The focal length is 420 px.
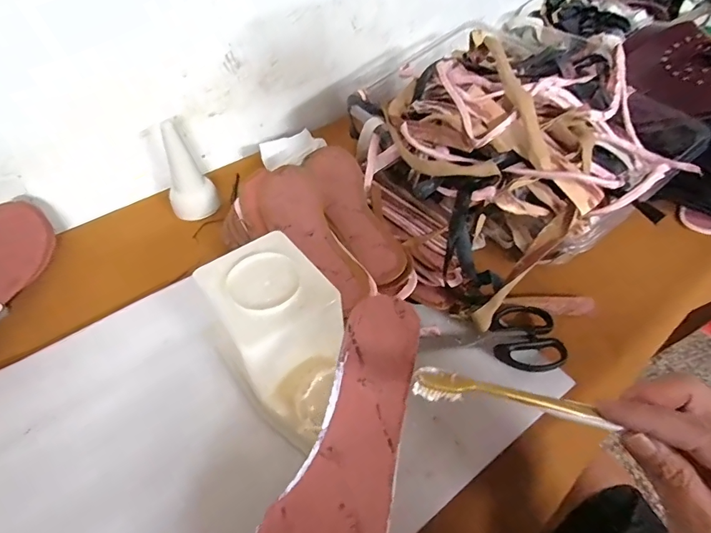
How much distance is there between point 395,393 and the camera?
10.94 inches

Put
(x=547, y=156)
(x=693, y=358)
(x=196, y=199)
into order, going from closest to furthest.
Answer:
(x=547, y=156)
(x=196, y=199)
(x=693, y=358)

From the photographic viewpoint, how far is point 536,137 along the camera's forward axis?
459 millimetres

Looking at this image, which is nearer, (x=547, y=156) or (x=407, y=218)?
(x=547, y=156)

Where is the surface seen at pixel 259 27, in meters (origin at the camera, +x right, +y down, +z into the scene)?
(-0.140, -0.347, 0.606)

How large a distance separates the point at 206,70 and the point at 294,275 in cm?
40.0

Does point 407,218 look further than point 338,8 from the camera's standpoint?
No

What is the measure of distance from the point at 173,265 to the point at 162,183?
0.485ft

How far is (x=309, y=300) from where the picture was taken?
36.1 centimetres

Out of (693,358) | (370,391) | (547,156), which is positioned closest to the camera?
(370,391)

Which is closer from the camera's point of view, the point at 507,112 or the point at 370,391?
the point at 370,391

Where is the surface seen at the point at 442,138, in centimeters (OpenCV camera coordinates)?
(10.5, -15.4, 51.0)

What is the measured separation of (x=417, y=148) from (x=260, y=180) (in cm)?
20.6

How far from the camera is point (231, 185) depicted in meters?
0.66

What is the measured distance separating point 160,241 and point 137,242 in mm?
32

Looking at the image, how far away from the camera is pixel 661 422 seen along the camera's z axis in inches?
9.59

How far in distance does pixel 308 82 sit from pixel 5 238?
48.1 centimetres

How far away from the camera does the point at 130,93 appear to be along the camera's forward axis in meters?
0.56

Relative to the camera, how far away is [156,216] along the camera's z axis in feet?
2.00

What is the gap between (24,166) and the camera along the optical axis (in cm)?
52.3

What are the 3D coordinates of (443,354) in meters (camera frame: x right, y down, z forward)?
(0.093, 0.094, 0.449)

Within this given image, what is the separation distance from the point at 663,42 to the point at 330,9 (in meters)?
0.48

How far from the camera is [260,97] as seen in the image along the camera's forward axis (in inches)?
26.52
